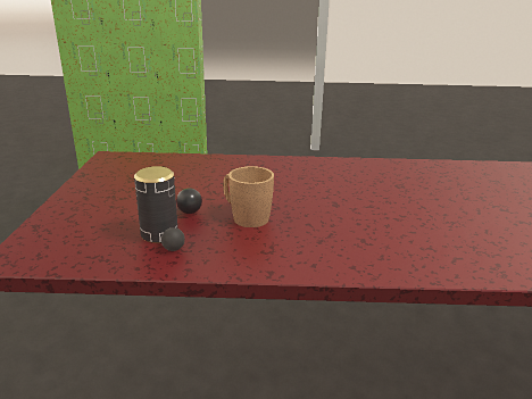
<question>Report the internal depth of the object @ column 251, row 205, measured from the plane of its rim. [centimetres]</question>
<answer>About 8.8 cm</answer>
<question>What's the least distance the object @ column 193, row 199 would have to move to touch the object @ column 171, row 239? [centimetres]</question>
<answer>About 9.5 cm</answer>
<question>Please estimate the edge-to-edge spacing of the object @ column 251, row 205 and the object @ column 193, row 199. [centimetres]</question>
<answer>About 4.5 cm</answer>
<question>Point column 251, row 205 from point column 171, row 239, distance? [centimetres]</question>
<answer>About 16.1 cm</answer>
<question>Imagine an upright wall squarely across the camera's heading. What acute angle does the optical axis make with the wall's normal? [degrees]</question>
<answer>About 25 deg</answer>
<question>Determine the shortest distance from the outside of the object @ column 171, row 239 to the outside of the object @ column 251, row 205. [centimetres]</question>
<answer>About 11.5 cm</answer>
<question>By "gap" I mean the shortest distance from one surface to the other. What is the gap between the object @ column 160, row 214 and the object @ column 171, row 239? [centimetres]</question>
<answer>About 0.6 cm</answer>
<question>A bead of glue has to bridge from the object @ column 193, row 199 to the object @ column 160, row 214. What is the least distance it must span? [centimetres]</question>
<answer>About 4.2 cm</answer>
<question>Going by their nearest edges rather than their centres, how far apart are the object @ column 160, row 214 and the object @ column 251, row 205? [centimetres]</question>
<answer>About 10.2 cm</answer>
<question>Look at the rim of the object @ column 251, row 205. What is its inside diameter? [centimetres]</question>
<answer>About 7.6 cm</answer>
